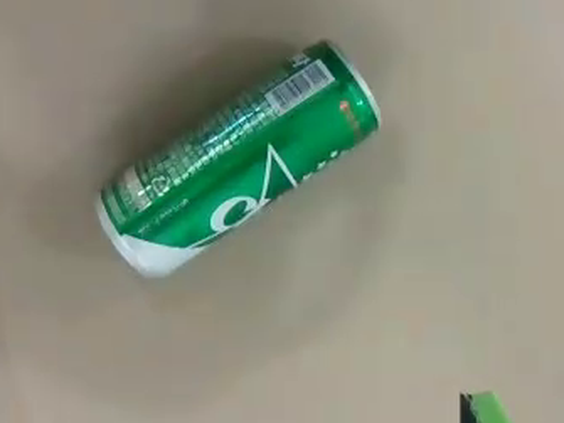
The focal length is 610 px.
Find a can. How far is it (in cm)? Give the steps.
Location: (241, 160)
Endpoints: (113, 245), (361, 77)
Size in the image = √((361 − 113)² + (245 − 77)²) = 300 px
Actual size ≈ 13.1 cm
Distance = focal length × actual size ÷ size in the image = 610 × 13.1 ÷ 300 = 26.6 cm
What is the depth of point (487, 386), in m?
0.385
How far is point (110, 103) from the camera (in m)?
0.292
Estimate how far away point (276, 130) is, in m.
0.259
